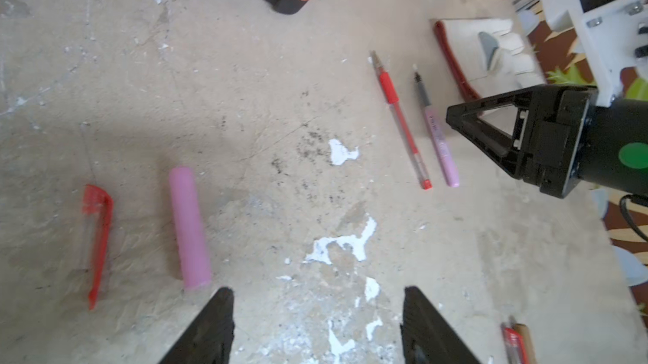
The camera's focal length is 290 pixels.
Query: In this image, is the loose red cap at pixel x=104, y=226 less than 50 mm from the tips of the fingers?
Result: No
Query: Camera distance of the loose pink cap at pixel x=190, y=229? Report lengths in mm.
Result: 148 mm
Query: What lateral offset do the fingertips have to make up to be aligned with the loose pink cap at pixel x=190, y=229? Report lengths in mm.
Result: Left by 64 mm
